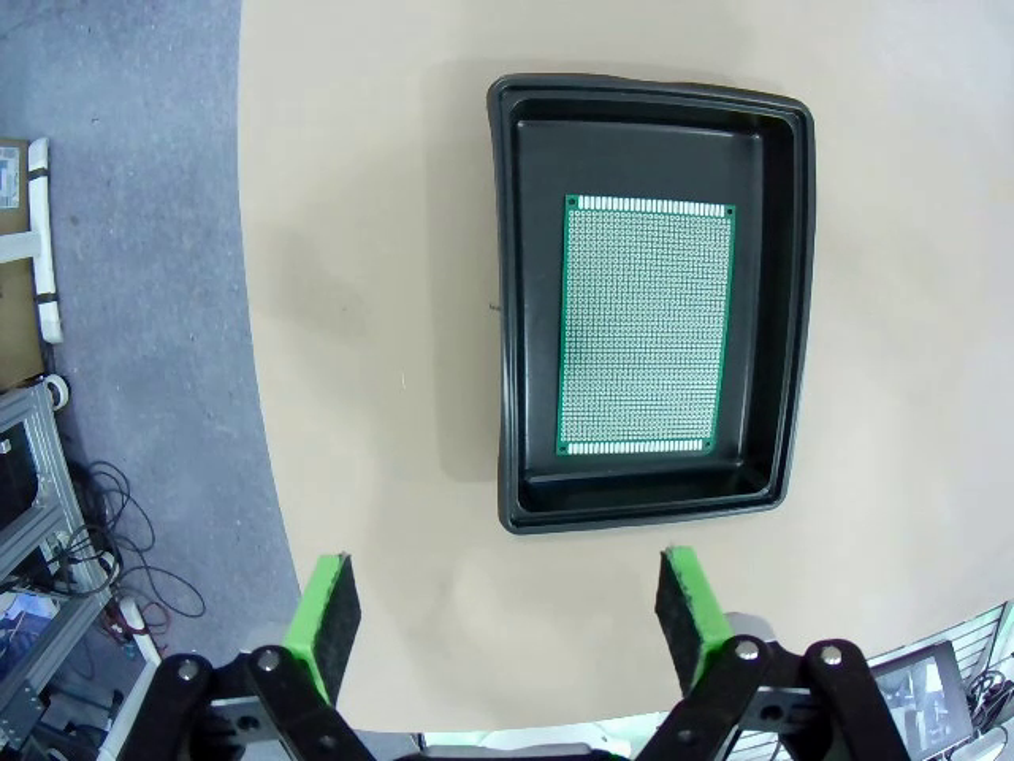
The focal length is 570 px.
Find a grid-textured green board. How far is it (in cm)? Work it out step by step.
Location: (645, 260)
Edge pixels: (642, 452), (650, 198)
Apparent span = √((650 − 642)² + (452 − 198)²) = 254 px
Real span ≈ 11.9 cm
Distance from the camera = focal length × real span / apparent span = 570 × 11.9 / 254 = 26.7 cm
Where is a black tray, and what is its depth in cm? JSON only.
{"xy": [593, 135], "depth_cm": 22.5}
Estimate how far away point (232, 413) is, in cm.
113.9
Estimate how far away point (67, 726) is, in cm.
144.3
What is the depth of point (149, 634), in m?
1.32
